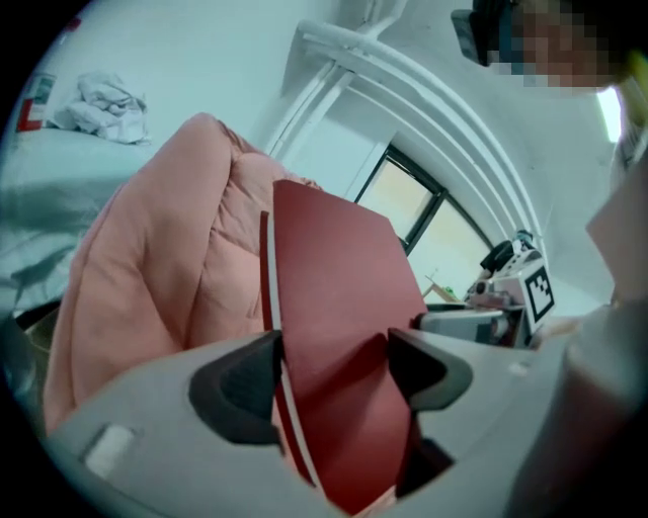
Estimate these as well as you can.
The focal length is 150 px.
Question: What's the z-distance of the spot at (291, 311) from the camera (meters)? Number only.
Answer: 0.075

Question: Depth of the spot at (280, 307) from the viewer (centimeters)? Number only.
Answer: 7.4

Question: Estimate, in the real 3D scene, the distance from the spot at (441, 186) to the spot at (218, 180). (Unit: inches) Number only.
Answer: 86.4

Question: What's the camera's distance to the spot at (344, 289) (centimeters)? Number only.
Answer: 9.4

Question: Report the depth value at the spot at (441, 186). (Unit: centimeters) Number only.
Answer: 152.3

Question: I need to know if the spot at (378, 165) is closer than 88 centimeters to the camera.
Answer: No.

